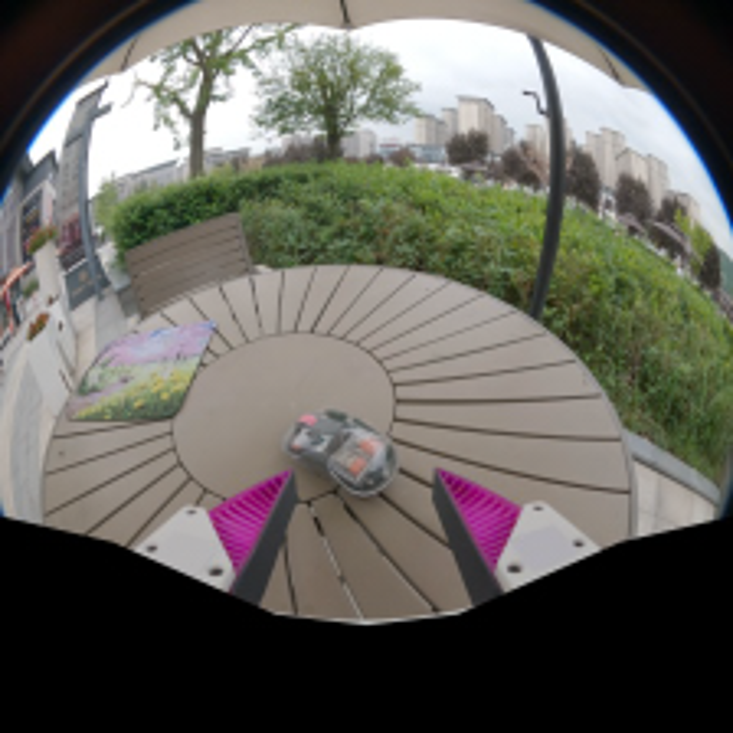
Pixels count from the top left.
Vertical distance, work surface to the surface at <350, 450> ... 3.2cm.
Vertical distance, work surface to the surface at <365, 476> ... 2.5cm.
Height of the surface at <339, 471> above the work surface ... 2.6cm.
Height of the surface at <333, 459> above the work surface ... 2.9cm.
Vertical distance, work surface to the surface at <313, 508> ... 0.0cm.
